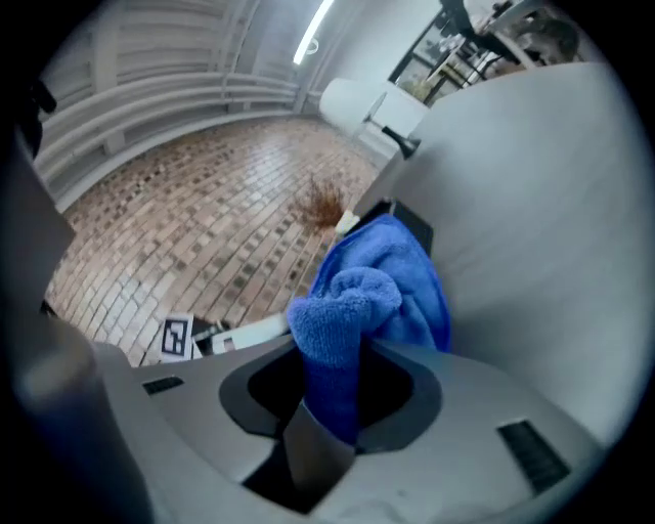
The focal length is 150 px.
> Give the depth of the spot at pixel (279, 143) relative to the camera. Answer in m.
about 1.280 metres
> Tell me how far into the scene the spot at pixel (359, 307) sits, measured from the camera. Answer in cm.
about 8.5 centimetres
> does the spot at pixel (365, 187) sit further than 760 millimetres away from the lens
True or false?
true
